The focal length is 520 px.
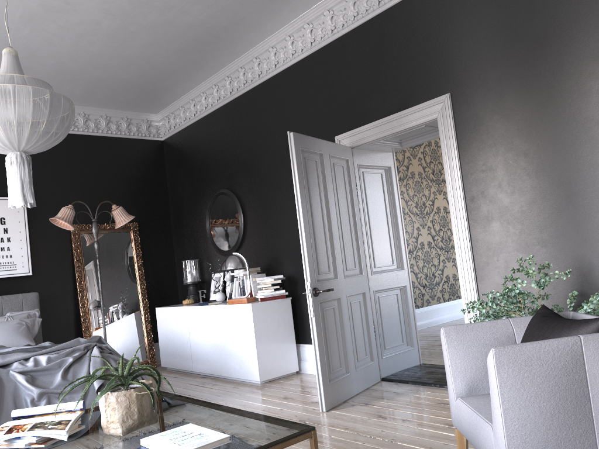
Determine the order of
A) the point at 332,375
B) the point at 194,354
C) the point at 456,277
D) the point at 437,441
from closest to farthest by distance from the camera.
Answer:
the point at 437,441, the point at 332,375, the point at 194,354, the point at 456,277

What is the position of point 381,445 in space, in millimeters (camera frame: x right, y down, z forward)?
(536, 1373, 3384)

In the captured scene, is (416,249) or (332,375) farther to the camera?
(416,249)

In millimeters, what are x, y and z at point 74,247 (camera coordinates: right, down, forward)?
(-3153, 178, 7270)

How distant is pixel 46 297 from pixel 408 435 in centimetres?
546

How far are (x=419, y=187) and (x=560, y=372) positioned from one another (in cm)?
702

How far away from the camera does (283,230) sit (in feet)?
20.3

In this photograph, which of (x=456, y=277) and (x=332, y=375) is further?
(x=456, y=277)

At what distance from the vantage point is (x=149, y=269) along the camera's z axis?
26.3 ft

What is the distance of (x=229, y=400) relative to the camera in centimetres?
510

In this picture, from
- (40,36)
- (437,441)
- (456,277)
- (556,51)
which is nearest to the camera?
(437,441)

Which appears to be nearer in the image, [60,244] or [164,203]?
[60,244]

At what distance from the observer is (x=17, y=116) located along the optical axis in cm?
338

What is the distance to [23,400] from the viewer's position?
167 inches

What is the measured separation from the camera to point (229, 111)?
6.94 m

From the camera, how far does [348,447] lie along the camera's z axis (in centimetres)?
341

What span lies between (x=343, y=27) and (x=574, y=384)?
4.24 metres

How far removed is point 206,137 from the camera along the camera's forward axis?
292 inches

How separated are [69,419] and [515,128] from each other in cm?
357

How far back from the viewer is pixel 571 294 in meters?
3.40

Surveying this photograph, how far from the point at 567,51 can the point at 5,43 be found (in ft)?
17.5

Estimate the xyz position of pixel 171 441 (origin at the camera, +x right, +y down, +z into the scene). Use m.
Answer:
(-0.48, 0.77, 1.94)

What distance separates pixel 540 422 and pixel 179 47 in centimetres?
545
